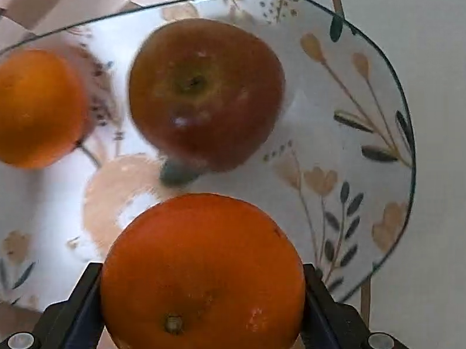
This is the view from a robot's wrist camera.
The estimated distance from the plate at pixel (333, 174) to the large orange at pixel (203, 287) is 100mm.
